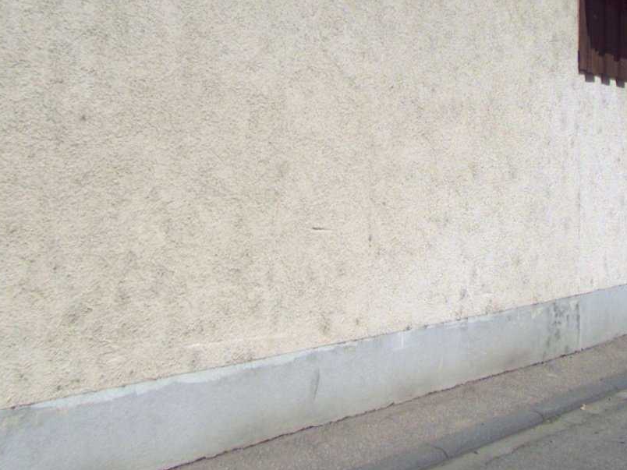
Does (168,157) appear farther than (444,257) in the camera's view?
No

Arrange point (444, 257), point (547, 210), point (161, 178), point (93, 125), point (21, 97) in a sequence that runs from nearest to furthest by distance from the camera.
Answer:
point (21, 97) → point (93, 125) → point (161, 178) → point (444, 257) → point (547, 210)

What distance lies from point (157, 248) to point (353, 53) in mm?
1725

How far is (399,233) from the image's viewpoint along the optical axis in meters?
4.98

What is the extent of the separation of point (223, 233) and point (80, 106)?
3.27 feet

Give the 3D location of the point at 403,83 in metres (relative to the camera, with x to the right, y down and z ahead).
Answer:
(0.58, -0.95, 4.97)

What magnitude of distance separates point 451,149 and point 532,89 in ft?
3.57

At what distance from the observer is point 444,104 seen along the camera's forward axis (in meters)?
5.25

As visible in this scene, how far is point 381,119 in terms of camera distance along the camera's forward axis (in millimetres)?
4851

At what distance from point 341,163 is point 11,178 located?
1983 millimetres

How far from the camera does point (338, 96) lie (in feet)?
15.0

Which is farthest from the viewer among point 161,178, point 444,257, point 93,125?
point 444,257

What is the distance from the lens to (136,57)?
3.67 meters

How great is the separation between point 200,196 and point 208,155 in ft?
0.69

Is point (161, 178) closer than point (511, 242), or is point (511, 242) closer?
point (161, 178)

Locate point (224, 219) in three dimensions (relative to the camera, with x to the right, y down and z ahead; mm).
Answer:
(-471, -79, 4064)

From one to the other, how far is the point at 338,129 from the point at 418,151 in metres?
0.74

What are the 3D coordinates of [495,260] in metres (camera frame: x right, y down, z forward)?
(1.32, 0.18, 5.71)

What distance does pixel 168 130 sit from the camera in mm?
3833

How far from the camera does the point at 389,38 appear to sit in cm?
486

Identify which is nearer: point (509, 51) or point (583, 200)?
point (509, 51)

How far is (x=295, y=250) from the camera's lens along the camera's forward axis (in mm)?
4391

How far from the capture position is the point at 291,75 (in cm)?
432
